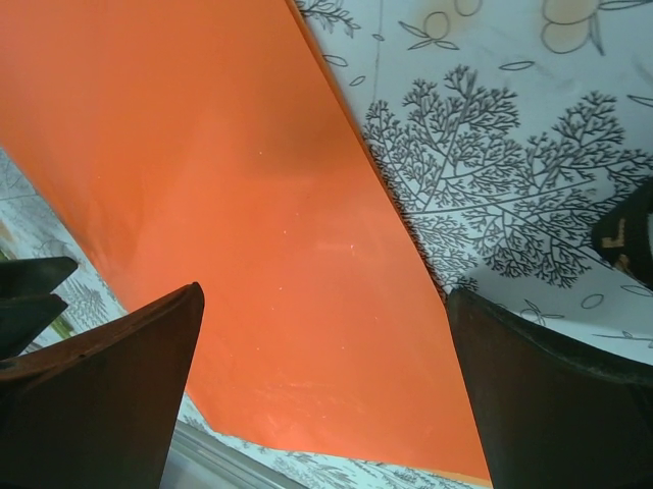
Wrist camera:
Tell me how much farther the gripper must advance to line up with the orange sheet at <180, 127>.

approximately 74 millimetres

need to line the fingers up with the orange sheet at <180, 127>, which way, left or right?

left

